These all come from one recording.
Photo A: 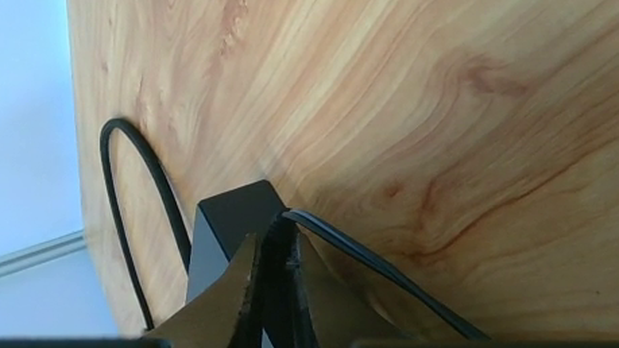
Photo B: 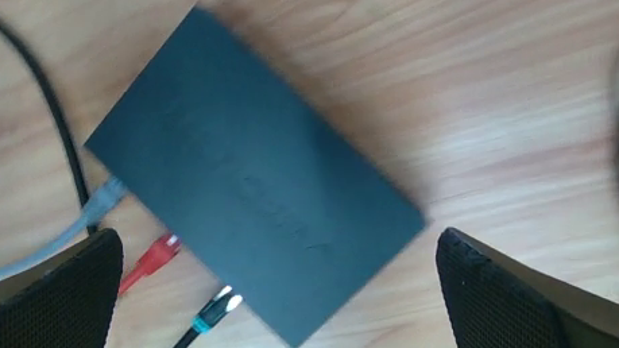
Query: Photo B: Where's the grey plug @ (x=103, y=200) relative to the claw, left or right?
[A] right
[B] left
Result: B
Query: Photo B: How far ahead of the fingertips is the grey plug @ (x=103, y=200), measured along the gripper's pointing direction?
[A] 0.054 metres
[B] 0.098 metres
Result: B
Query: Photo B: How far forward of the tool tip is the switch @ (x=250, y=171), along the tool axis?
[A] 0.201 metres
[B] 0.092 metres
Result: B
